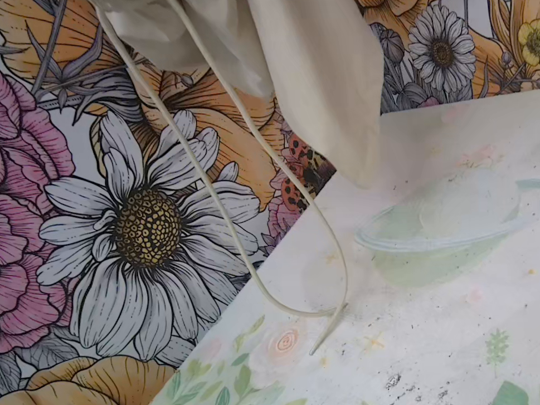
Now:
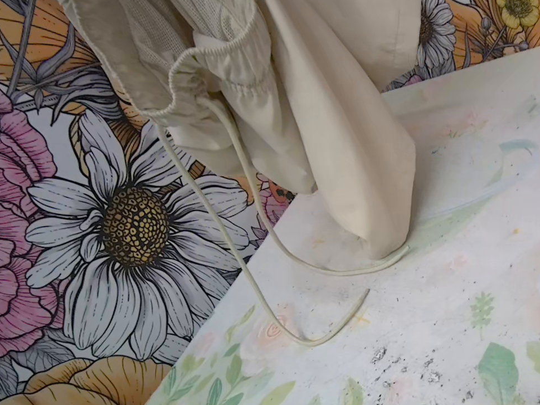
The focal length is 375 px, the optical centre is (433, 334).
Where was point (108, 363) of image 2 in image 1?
[111, 362]
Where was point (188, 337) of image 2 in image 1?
[192, 340]
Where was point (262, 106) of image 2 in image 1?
moved
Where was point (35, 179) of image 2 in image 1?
[53, 177]
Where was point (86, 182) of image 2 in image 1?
[102, 182]
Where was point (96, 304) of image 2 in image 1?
[104, 303]
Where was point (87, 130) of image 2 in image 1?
[108, 131]
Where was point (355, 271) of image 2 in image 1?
[369, 292]
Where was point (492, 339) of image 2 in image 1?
[506, 377]
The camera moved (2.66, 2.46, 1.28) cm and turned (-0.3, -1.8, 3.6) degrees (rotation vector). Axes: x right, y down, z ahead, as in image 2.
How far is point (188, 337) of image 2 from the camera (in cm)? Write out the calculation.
Match in image 1: (192, 340)
Lens distortion: small
With the camera's turn undone = (192, 340) rotated by (0.3, 1.8, -3.6) degrees = (209, 352)
Parallax in x = 209 - 188 = 21 px
Pixels from centre = 209 - 433 = -224 px
Depth = (focal length · move right - pixels from centre · move ahead) / parallax = (375 · 2.66 - (-224) · 1.28) / 21 = (997.5 - (-286.72)) / 21 = 1284.22 / 21 = 61.2 cm
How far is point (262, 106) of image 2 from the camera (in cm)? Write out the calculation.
Match in image 1: it moved, so can't triangulate
Depth by eye ≈ 31.5 cm
